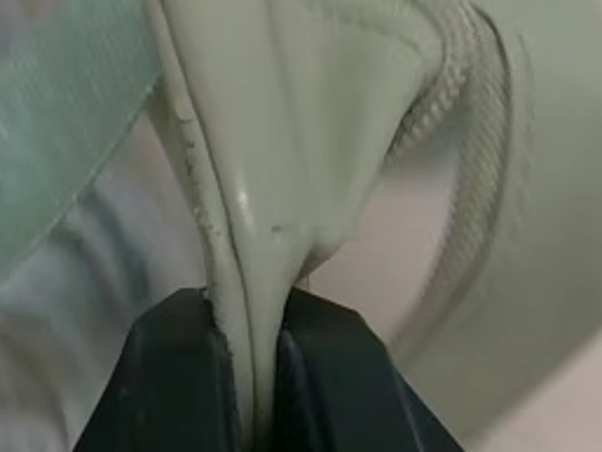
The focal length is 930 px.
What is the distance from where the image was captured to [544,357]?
0.125 m

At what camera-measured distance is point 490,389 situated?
125 mm

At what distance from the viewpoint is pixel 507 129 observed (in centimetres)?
10.5

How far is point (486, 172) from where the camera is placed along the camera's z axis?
10.5 cm

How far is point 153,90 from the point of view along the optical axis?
97mm

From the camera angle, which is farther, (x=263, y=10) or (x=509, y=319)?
(x=509, y=319)

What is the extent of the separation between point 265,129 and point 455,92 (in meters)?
0.025

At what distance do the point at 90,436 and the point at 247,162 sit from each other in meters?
0.030

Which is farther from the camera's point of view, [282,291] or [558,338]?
[558,338]

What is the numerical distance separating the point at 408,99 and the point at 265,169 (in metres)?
0.021

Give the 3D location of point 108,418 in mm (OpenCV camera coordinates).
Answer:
(-15, 15, 71)

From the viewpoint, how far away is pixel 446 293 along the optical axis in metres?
0.110

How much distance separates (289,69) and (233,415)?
0.041 meters

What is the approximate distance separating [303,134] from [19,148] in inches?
1.26

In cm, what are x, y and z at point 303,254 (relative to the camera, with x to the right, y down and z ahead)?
(0.0, 0.3, 8.7)

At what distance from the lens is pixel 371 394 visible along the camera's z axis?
7.4 centimetres

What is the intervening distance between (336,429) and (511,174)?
0.149 ft

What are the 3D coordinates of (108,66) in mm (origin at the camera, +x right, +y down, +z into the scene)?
(-20, -17, 96)

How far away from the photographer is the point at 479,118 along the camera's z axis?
0.343 feet

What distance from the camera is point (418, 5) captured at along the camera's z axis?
0.350ft

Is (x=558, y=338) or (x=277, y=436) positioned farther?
(x=558, y=338)
